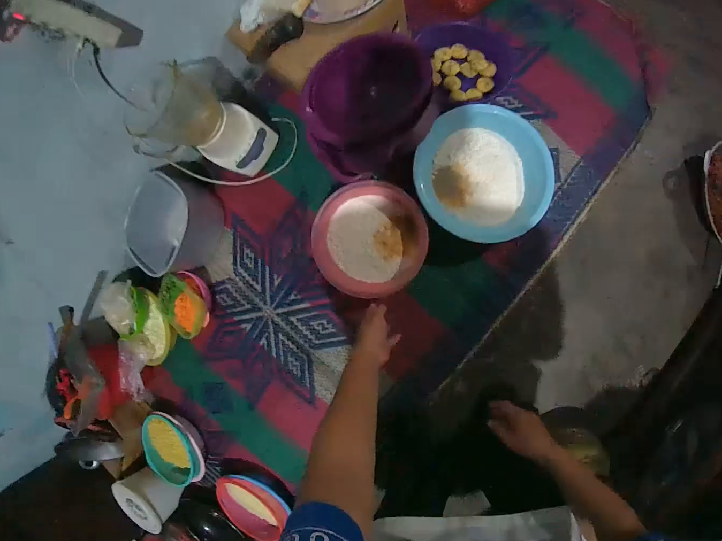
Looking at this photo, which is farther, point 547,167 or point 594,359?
point 594,359

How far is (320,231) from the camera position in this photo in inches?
28.57

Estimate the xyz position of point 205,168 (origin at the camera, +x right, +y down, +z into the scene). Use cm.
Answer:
(-41.1, -26.3, 76.1)

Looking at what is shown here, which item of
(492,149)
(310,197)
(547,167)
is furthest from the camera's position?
(310,197)

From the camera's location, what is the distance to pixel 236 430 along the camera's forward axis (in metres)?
0.901

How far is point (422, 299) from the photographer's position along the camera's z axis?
29.07 inches

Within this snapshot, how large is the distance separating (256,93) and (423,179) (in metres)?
0.549

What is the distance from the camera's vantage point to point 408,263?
2.313 feet

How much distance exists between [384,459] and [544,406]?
0.462 m

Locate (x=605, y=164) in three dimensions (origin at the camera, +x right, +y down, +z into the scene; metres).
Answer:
(0.594, -0.274, 0.621)

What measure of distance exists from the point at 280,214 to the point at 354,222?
22.7 cm

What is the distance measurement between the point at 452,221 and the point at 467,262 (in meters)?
0.103

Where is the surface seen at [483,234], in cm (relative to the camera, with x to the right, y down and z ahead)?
(25.6, -7.7, 65.7)

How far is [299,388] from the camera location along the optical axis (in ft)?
2.752

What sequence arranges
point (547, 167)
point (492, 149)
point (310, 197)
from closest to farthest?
point (547, 167), point (492, 149), point (310, 197)

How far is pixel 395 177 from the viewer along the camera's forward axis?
662mm

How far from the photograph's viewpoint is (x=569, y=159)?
0.652 meters

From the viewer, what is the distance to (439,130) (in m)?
0.649

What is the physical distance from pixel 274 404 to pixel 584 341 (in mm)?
860

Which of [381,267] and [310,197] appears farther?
[310,197]

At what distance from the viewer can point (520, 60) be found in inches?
25.74

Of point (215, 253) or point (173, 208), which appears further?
point (215, 253)

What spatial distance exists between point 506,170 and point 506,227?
12.8 cm
